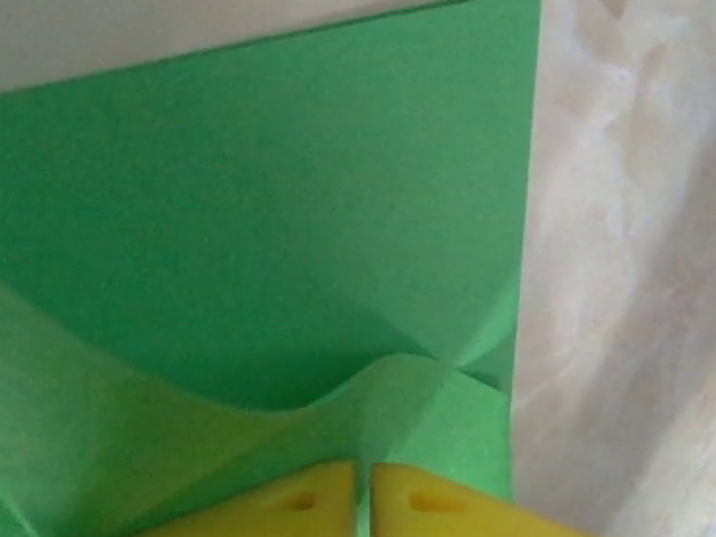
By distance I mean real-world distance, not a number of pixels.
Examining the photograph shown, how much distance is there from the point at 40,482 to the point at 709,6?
0.414ft

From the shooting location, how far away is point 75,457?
6.6cm

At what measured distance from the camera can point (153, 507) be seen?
0.075 metres

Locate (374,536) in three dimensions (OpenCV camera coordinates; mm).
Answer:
(2, 26, 74)

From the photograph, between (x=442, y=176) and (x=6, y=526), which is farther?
(x=442, y=176)

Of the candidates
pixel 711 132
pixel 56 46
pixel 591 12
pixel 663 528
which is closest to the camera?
pixel 56 46

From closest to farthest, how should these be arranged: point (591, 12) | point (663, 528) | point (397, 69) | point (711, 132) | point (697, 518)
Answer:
1. point (397, 69)
2. point (591, 12)
3. point (711, 132)
4. point (663, 528)
5. point (697, 518)

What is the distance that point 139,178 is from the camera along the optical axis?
0.061 metres

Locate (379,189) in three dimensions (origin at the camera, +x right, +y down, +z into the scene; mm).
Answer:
(2, -9, 82)

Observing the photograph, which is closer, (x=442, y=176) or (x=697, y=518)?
(x=442, y=176)

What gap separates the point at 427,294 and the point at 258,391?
0.027m

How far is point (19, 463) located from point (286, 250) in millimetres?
30

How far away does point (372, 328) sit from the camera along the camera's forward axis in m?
0.089

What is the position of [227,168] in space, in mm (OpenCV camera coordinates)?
(-12, -9, 67)

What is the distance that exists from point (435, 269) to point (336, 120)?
0.028 m

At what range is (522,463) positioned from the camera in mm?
132

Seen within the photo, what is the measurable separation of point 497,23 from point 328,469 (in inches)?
2.19

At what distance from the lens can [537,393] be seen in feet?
0.419

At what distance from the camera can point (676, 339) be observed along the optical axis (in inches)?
6.75

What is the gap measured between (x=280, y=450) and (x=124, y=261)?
0.105 feet

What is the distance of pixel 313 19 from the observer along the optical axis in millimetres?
69

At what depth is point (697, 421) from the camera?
0.205 metres

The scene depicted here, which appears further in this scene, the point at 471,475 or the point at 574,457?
the point at 574,457
